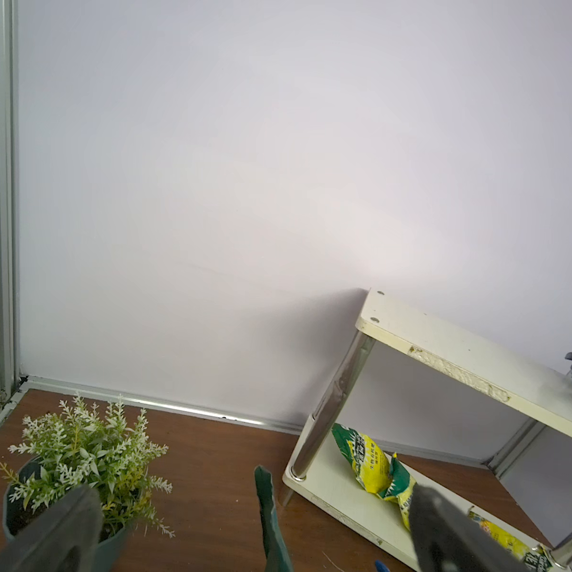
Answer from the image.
how to center the jaws on the teal plant pot at (x=110, y=546)? left or right, up or down, how much
Report lengths in centimetres. A rough figure will do.
Left 14 centimeters; down 26 centimeters.
How far forward is the small potted plant, measured from the fingertips along where the gripper points (centimetres)? A rough figure will do.
Approx. 18 centimeters.
Sideways adjustment for the small potted plant (centimetres)? A rough figure will do.
Left 17 centimeters.
